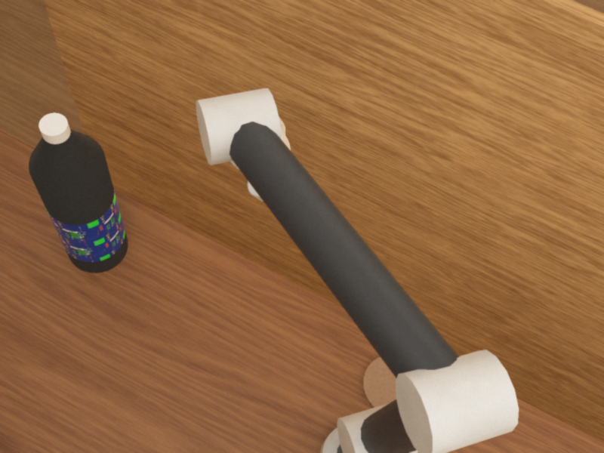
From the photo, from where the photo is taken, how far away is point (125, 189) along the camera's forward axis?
1.791 metres

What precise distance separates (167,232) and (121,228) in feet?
0.321

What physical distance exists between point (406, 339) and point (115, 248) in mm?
555

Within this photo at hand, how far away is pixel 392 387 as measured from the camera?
966 mm

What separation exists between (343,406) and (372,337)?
0.429 m

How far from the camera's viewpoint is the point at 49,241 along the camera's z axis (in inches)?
39.82

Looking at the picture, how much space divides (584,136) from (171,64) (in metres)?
0.708

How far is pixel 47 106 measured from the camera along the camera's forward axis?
1948 millimetres

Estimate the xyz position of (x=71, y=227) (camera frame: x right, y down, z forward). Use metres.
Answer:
(-0.292, 0.001, 0.866)

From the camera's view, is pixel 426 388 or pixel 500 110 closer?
pixel 426 388

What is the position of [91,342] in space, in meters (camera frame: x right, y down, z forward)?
(-0.292, 0.161, 0.952)

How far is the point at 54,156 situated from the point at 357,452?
46.4 centimetres

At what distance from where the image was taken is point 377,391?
961 millimetres

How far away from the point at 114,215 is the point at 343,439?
41.2 cm

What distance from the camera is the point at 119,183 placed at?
5.830 ft

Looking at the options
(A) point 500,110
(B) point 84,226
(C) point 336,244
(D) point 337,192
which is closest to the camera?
(C) point 336,244

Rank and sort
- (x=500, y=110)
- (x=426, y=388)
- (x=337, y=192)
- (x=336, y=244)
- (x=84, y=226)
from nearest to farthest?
(x=426, y=388), (x=336, y=244), (x=84, y=226), (x=500, y=110), (x=337, y=192)

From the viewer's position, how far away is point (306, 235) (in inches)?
23.42

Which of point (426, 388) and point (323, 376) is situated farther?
point (323, 376)

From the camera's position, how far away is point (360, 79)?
102.6cm

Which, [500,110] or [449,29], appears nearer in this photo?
[449,29]

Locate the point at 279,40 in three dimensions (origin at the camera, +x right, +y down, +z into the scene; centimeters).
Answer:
(-3.4, -28.3, 104.0)

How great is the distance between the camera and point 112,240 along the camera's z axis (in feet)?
3.078
